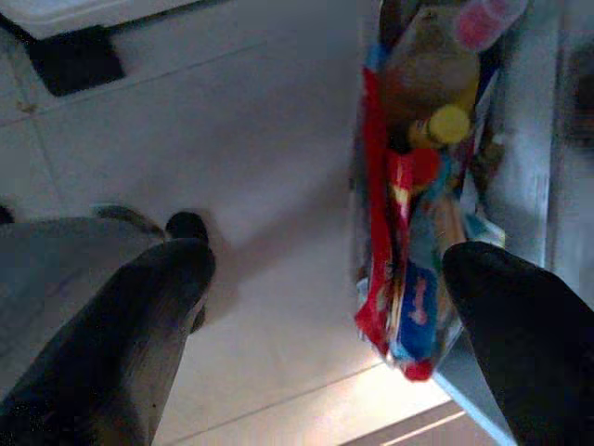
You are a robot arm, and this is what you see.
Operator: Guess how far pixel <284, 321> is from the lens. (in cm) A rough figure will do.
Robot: 61
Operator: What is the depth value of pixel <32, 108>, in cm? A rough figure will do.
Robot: 55
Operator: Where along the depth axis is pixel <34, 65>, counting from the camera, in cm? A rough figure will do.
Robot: 54
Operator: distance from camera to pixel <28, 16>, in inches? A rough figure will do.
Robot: 20
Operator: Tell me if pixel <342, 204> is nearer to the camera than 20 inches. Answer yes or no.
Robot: no
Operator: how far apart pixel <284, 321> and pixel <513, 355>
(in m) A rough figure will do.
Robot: 0.56
